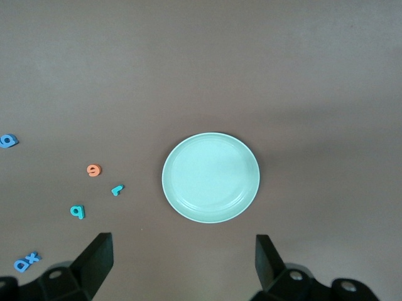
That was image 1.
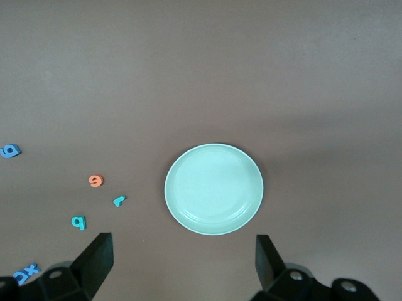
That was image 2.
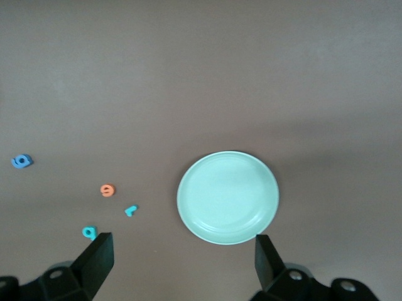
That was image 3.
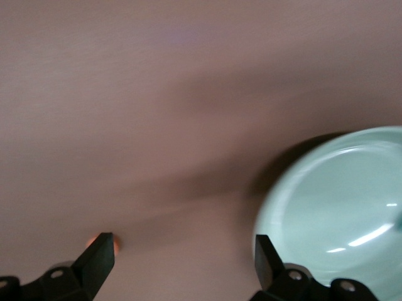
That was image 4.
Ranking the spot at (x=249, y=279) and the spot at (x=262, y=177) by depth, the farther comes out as the spot at (x=249, y=279).
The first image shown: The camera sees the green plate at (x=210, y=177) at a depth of 51.4 cm.
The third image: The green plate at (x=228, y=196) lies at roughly 49.8 cm from the camera.
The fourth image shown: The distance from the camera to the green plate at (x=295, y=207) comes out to 23.3 cm.
